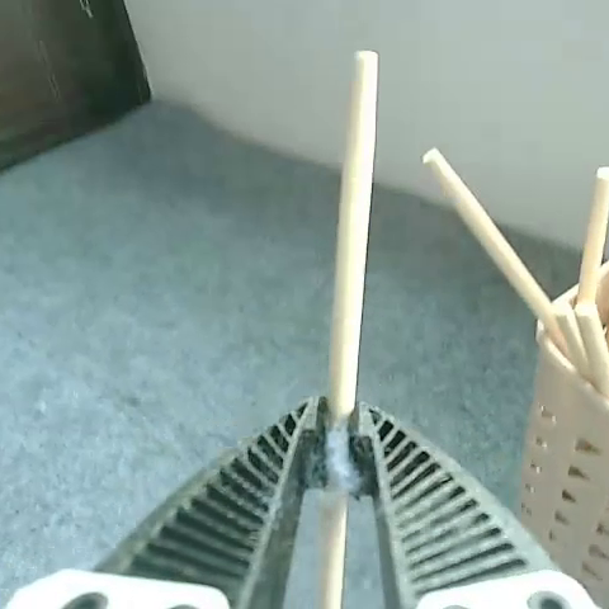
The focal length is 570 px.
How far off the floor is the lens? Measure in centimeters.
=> The camera is at 29.4cm.
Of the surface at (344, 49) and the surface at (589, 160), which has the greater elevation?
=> It's the surface at (344, 49).
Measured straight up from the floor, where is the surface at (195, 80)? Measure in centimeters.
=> Its height is 5.1cm.
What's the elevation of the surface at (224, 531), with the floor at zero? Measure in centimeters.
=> Its height is 21.0cm.
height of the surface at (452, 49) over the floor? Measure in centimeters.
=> Its height is 13.3cm.
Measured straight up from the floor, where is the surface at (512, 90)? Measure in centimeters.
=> Its height is 11.2cm.
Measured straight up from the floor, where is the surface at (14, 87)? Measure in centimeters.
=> Its height is 7.4cm.
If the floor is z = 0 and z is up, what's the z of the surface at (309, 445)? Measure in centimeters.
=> Its height is 19.2cm.
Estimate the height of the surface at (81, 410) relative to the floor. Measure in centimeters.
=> Its height is 0.0cm.
